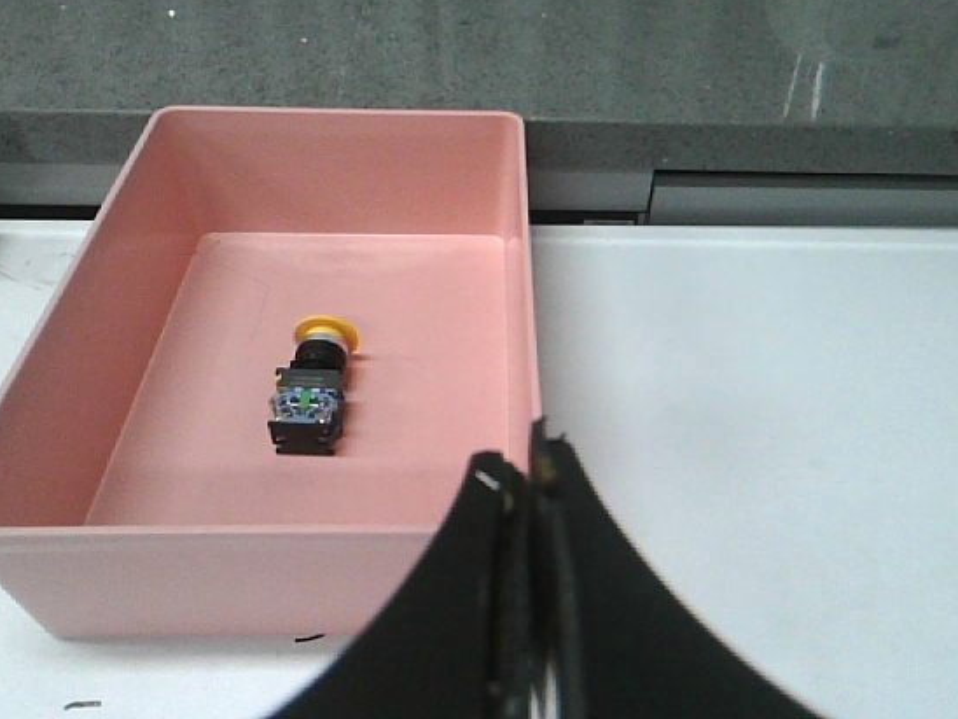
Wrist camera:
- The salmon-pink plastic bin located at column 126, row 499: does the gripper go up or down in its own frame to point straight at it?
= Down
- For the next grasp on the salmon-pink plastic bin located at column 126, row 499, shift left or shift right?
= left
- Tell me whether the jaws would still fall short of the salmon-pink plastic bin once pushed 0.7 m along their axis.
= No
